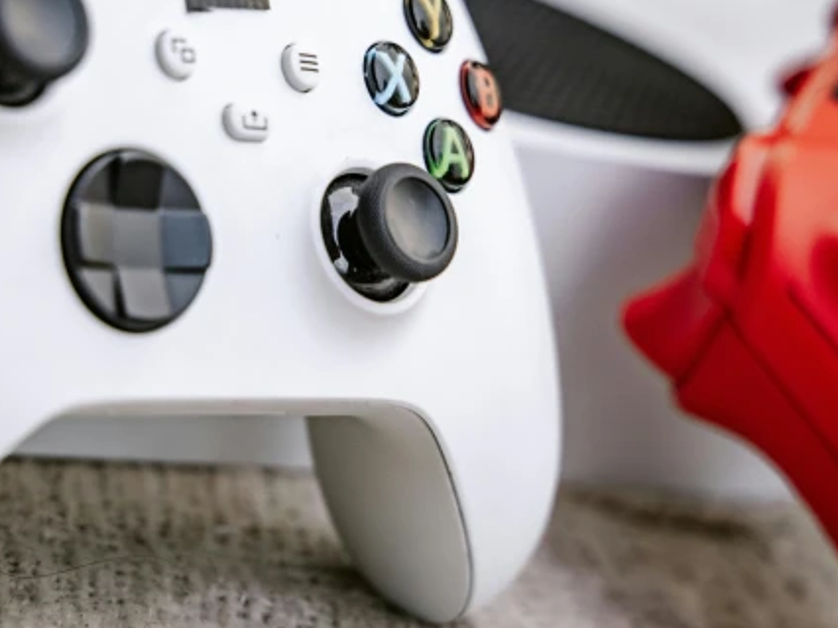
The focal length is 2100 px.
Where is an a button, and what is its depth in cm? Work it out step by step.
Position in the image: (134, 241)
Endpoints: (119, 152), (152, 329)
Size in pixels = √((152 − 119)² + (329 − 152)²) = 180 px
True size ≈ 2.6 cm
Distance from the camera = focal length × true size / size in pixels = 2100 × 2.6 / 180 = 30.3 cm
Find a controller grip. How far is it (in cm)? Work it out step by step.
Position in the image: (437, 501)
Endpoints: (323, 491), (549, 510)
Size in pixels = √((549 − 323)² + (510 − 491)²) = 227 px
True size ≈ 3.8 cm
Distance from the camera = focal length × true size / size in pixels = 2100 × 3.8 / 227 = 35.2 cm
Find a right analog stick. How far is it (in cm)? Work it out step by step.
Position in the image: (390, 229)
Endpoints: (325, 237), (455, 221)
Size in pixels = √((455 − 325)² + (237 − 221)²) = 131 px
True size ≈ 2.0 cm
Distance from the camera = focal length × true size / size in pixels = 2100 × 2.0 / 131 = 32.1 cm
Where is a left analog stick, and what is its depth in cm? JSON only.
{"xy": [14, 30], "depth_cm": 28.3}
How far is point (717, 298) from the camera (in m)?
0.389
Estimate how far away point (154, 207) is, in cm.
30.0
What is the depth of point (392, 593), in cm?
36.3
